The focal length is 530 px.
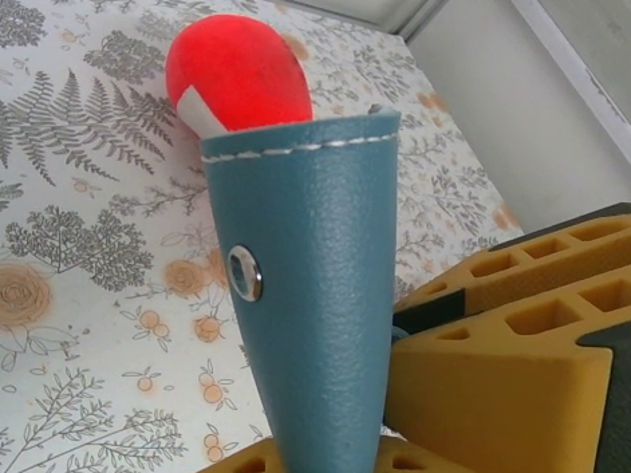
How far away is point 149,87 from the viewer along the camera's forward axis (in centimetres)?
44.2

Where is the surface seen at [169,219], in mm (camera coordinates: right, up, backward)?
(-105, 12, -382)

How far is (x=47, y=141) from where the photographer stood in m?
0.358

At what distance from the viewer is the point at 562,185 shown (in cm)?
77.1

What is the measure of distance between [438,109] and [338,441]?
2.475 feet

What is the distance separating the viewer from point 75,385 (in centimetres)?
28.3

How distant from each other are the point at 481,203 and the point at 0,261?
555 mm

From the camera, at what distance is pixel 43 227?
0.323m

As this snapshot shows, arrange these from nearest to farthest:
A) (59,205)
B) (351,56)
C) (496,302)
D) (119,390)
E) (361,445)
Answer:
(361,445)
(496,302)
(119,390)
(59,205)
(351,56)

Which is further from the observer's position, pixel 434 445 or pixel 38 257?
pixel 38 257

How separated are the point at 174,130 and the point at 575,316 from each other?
1.294 ft

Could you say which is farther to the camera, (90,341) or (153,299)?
(153,299)

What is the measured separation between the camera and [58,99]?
1.252ft

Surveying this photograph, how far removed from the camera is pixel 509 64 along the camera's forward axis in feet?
2.639

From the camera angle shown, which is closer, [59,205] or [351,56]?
[59,205]

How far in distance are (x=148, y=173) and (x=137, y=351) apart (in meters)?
0.141

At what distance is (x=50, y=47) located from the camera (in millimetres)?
404

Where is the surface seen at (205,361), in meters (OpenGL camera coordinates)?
(-0.071, -0.080, -0.335)

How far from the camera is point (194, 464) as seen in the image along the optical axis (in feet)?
0.969

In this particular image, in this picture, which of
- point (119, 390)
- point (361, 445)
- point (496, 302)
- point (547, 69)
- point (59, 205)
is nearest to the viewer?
point (361, 445)

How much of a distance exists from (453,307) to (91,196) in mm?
306

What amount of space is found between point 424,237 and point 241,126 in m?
0.258

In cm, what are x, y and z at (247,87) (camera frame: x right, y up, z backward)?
(-4.8, 10.4, -37.8)
